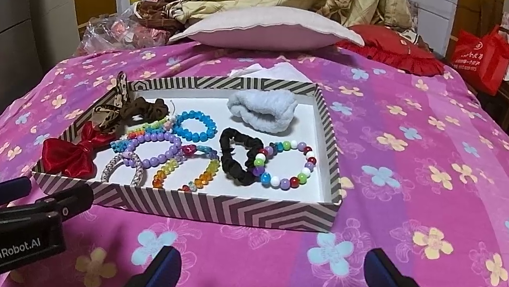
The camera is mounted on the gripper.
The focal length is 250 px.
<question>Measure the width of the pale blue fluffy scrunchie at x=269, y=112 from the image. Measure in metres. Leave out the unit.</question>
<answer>0.050</answer>
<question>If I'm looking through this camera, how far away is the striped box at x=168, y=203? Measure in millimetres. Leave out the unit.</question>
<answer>185</answer>
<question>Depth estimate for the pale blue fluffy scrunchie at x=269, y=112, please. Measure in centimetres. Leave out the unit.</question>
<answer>27.5</answer>
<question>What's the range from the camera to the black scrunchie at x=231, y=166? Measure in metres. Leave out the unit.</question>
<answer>0.230</answer>
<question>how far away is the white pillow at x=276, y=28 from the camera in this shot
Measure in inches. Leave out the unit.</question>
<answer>18.1</answer>
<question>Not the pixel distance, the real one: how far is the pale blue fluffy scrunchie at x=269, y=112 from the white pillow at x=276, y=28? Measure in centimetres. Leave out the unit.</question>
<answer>31.2</answer>
